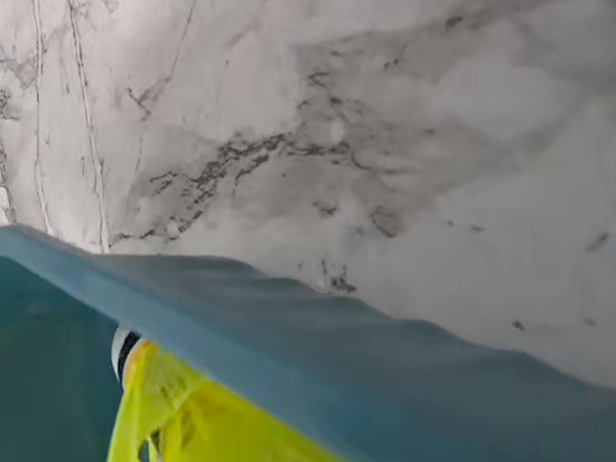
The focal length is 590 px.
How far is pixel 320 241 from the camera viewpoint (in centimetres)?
13.9

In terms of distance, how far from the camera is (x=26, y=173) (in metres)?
0.257

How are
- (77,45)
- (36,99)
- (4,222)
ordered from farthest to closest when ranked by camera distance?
(4,222)
(36,99)
(77,45)

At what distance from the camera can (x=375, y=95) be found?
128mm

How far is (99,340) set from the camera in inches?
6.12

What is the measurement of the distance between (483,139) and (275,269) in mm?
56

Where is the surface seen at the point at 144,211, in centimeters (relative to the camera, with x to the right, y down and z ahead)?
(-5.5, -0.6, 18.9)

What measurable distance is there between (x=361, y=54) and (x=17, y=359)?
0.354 ft

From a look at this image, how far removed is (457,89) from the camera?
0.381 feet

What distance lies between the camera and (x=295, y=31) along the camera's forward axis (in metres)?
0.141

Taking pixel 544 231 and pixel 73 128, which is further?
pixel 73 128

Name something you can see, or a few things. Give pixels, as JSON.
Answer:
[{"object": "box wall", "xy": [518, 449]}]

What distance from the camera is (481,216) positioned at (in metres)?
0.114

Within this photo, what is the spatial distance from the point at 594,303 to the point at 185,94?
11.4 cm

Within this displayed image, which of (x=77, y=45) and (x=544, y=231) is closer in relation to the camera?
(x=544, y=231)

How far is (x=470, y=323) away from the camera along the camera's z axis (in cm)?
11.6

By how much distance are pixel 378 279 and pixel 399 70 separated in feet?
0.127

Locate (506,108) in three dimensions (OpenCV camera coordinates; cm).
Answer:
(3.1, -1.9, 11.1)
